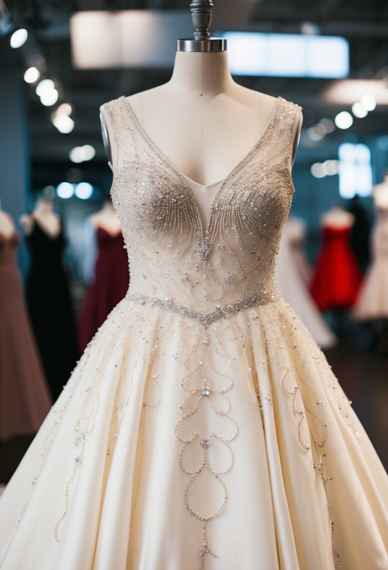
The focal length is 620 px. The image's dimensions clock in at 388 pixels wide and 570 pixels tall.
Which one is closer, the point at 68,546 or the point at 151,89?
the point at 68,546

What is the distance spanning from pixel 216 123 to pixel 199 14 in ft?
0.98

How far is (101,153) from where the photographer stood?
11456 millimetres

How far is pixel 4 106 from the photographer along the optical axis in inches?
264

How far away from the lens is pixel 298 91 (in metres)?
7.48

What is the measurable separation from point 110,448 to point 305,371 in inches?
20.9

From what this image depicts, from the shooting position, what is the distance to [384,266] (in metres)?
6.41

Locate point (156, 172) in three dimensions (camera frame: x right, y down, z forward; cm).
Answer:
(-9, -29, 159)

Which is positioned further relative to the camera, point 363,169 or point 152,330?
point 363,169

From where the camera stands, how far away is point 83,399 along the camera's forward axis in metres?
1.58

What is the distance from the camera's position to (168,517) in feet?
4.32

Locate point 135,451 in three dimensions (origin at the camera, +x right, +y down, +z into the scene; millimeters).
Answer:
(-132, 375, 1402)

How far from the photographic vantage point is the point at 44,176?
11.4m

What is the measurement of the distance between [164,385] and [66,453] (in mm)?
305

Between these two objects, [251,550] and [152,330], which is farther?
[152,330]

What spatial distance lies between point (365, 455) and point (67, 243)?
3787 mm

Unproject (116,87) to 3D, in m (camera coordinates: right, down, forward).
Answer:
(-1.02, -2.60, 8.29)

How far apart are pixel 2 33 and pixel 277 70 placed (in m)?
2.66

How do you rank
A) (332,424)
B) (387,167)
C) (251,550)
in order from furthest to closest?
(387,167) → (332,424) → (251,550)

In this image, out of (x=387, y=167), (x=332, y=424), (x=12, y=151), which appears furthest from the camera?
(x=387, y=167)

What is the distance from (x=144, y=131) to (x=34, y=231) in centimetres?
326

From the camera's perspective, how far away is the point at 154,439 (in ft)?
4.73

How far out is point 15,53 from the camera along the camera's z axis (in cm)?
645
